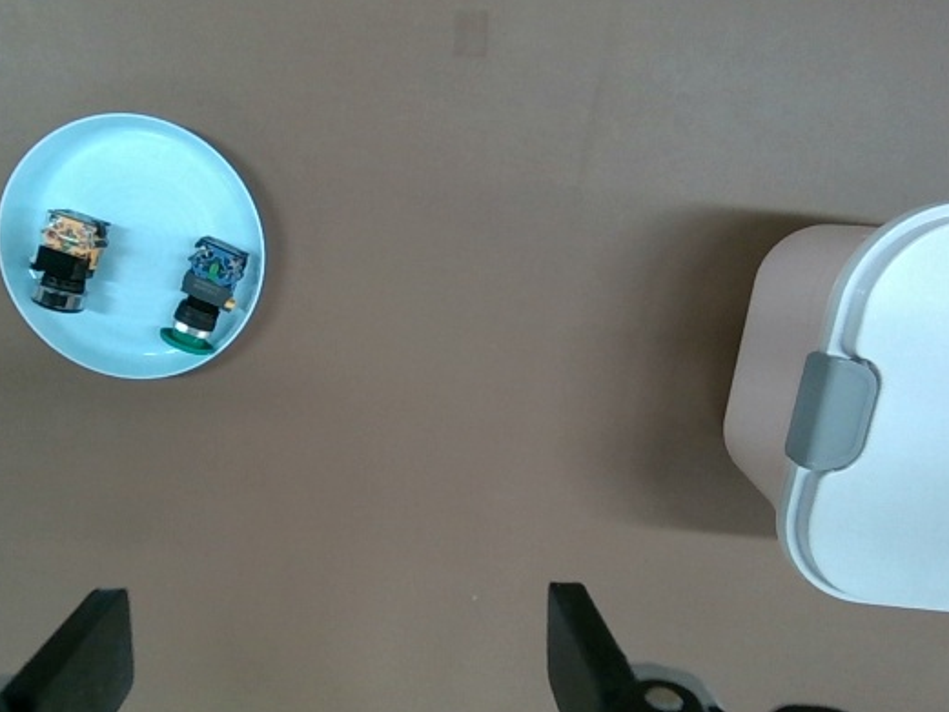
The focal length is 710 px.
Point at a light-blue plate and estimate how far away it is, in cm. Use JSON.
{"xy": [130, 170], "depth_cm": 49.0}
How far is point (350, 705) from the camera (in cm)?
59.8
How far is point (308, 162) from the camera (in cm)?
49.2
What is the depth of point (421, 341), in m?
0.524
